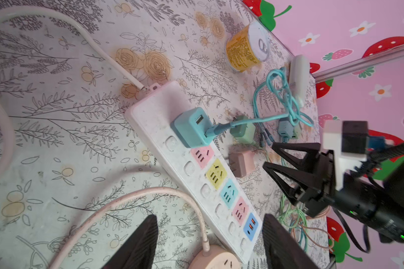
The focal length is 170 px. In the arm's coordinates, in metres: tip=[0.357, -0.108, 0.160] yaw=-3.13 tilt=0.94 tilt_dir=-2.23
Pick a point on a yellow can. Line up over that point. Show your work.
Yellow can: pixel (247, 49)
Spot straight below the gripper: (140, 198)
Offset right in the image ≈ 0.168 m
Offset up in the image ≈ 0.234 m
Image right, in the arm's axes = (cos(yaw), sin(yaw)) = (cos(-3.13), sin(-3.13)) = (-1.000, -0.012)
Image up, in the arm's axes = (-sin(yaw), cos(yaw)) = (0.012, -1.000)
Move = offset right × image right + offset up × image up = 0.168 × (-1.000, -0.012) + 0.234 × (0.012, -1.000) = (-0.165, -0.236) m
Goal = tip + move = (0.357, -0.108) + (-0.165, -0.236) = (0.192, -0.344) m
Length of the move = √((-0.165)² + (-0.236)²) = 0.288 m
Lined up before moving (within 0.02 m)? 0.288 ≥ 0.02, so no
